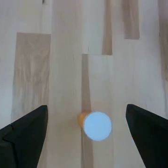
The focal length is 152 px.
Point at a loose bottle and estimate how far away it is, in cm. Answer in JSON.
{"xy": [96, 125], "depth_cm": 14.0}
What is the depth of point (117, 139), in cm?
20.1
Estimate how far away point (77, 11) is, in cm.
21.9
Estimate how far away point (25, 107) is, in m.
0.194
